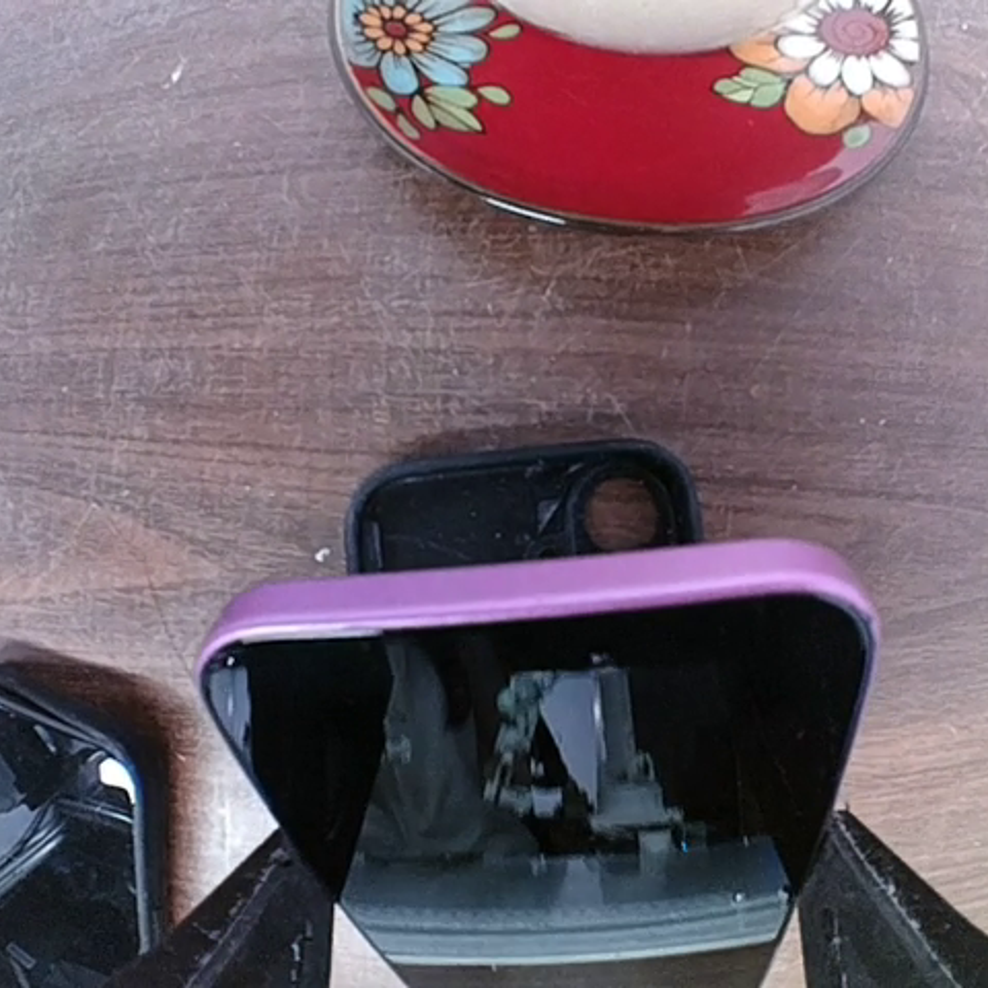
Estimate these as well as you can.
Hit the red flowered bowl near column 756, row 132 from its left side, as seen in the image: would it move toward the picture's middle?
no
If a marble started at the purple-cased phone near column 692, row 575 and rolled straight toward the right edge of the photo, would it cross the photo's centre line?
no
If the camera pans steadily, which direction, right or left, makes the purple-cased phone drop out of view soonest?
left
